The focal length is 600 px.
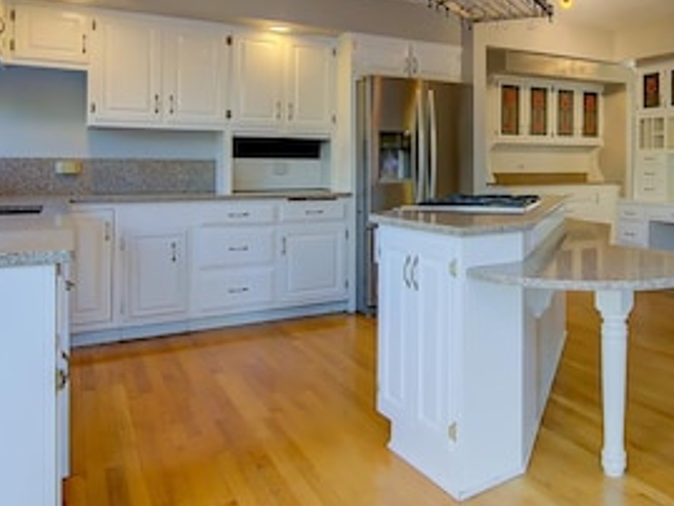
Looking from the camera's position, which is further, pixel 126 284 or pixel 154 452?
pixel 126 284

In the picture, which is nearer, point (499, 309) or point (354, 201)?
point (499, 309)

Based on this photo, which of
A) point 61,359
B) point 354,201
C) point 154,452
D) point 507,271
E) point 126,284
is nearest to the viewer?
point 61,359

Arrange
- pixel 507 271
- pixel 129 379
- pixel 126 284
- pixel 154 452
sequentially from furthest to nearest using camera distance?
pixel 126 284 → pixel 129 379 → pixel 154 452 → pixel 507 271

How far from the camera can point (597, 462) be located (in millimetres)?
2276

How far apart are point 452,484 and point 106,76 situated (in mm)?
3239

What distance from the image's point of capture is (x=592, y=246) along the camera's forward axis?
258cm

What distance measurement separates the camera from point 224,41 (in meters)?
4.20

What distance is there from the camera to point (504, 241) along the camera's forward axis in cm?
206

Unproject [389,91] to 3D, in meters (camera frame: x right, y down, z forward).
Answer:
(0.39, -1.24, 4.53)

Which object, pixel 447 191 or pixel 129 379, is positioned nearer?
pixel 129 379

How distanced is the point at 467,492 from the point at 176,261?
261cm

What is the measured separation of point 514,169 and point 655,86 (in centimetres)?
151

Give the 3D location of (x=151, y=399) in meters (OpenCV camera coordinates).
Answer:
(-0.90, 0.70, 2.91)

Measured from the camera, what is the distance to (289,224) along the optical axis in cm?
439

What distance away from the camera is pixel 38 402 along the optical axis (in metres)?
1.31

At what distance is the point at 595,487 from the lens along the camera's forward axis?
2104 millimetres

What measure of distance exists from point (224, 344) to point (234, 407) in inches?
42.6

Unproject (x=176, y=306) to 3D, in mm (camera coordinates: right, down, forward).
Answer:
(-1092, 356, 4047)

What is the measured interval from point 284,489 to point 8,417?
104 cm

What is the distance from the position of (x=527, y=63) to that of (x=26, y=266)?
5308 millimetres

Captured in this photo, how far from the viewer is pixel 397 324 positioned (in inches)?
90.8

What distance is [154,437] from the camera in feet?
8.18
